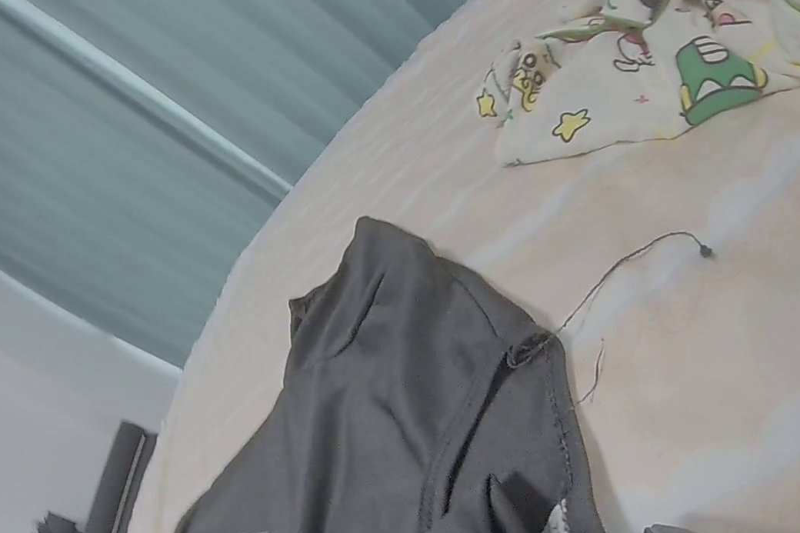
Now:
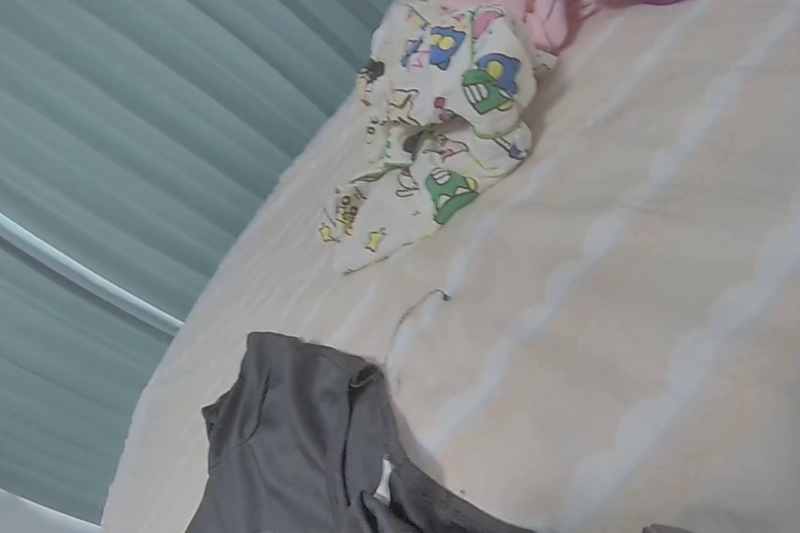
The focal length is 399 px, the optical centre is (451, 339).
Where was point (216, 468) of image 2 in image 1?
[293, 379]
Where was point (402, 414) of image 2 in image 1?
[595, 439]
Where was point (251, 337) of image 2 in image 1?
[362, 223]
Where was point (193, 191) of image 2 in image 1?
[323, 53]
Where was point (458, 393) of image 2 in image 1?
[721, 448]
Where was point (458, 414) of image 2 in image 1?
[714, 488]
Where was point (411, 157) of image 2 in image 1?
[650, 15]
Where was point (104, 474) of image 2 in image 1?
[196, 323]
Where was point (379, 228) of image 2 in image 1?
[579, 110]
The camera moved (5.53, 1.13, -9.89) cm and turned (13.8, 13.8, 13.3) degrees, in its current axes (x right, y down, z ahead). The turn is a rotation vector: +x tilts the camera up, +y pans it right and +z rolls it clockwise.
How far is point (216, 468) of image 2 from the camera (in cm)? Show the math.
Match in image 1: (293, 379)
Lens distortion: too large to triangulate
Estimated depth ≈ 35.9 cm
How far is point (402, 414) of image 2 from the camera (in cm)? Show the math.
Match in image 1: (595, 439)
Lens distortion: small
With the camera's turn undone = (595, 439) rotated by (-13.8, -13.8, -13.3) degrees = (531, 512)
Parallax in x = 531 − 402 = 129 px
Pixels from centre = 531 − 451 = 80 px
Depth = (focal length × move right − pixels from centre × move ahead) / parallax = (399 × 5.53 − 80 × (-9.89)) / 129 = (2206.47 − (-791.2)) / 129 = 2997.67 / 129 = 23.2 cm
